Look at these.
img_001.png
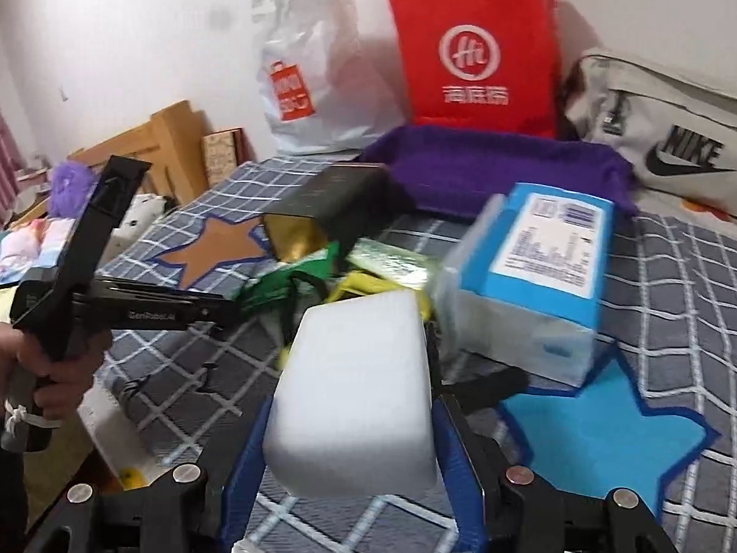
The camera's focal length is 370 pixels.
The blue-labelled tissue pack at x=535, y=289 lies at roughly 20 centimeters from the camera.
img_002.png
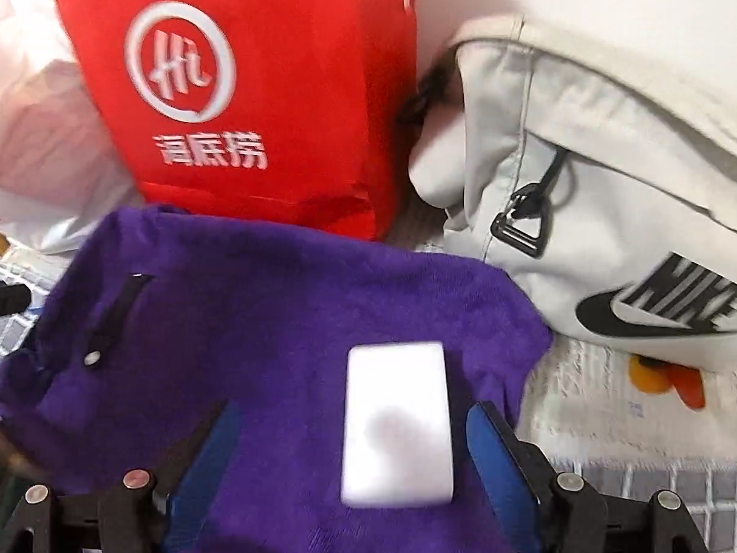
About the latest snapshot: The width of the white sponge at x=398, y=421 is 5 centimeters.
